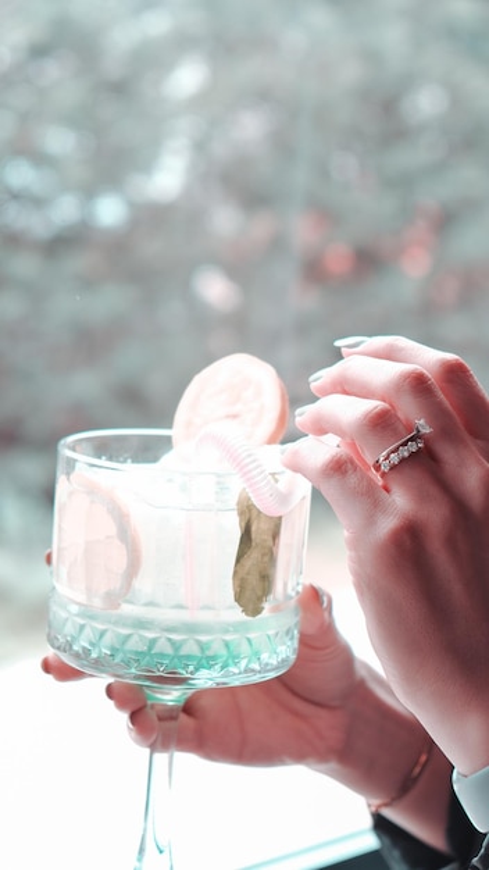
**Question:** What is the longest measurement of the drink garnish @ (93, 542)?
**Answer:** around 4.8 cm

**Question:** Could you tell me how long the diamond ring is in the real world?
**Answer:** around 2.4 cm

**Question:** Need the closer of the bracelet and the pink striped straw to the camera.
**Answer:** the pink striped straw

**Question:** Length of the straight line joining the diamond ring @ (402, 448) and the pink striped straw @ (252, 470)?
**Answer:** around 5.4 cm

